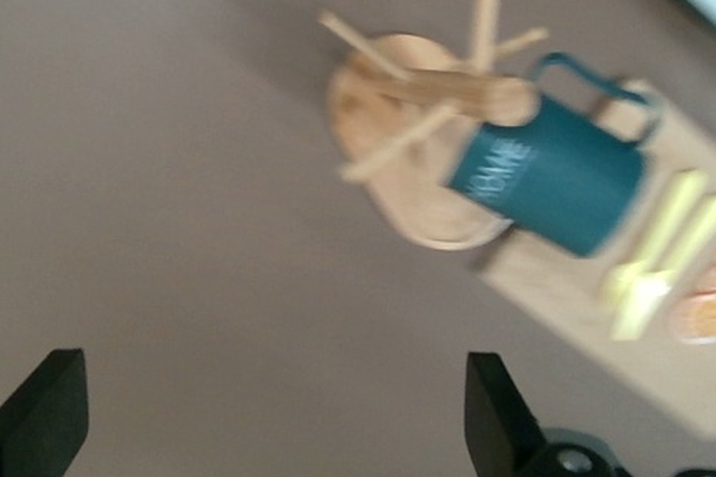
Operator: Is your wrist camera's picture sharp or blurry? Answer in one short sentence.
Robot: The picture is blurry, especially around the objects at the upper right.
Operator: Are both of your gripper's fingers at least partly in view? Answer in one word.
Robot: Yes
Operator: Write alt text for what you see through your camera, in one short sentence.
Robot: A teal mug hangs on a wooden stand beside a board holding yellow-green utensils, with dark gripper fingers in the foreground.
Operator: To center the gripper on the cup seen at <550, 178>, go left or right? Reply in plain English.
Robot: For alignment with the cup seen at <550, 178>, the direction of travel is right.
